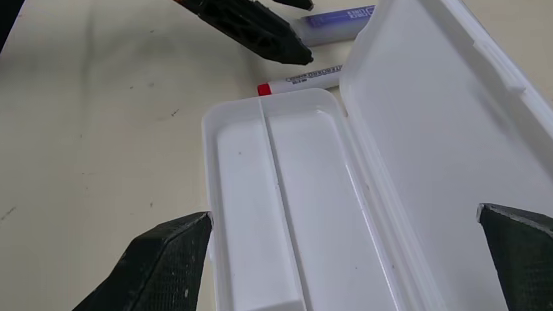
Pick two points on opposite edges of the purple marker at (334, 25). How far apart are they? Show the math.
Physical span ~ 2.2 cm
Endpoints: (332, 12), (337, 41)
Apparent span = sqrt((337 - 332)**2 + (41 - 12)**2) = 29 px
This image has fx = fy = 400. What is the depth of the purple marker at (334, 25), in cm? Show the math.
Distance from the camera = focal length * physical span / apparent span = 400 * 2.2 / 29 = 30.3 cm
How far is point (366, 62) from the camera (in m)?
0.238
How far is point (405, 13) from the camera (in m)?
0.203
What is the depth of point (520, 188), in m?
0.139
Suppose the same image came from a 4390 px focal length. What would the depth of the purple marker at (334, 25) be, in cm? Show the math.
Distance from the camera = focal length * physical span / apparent span = 4390 * 2.2 / 29 = 333.0 cm
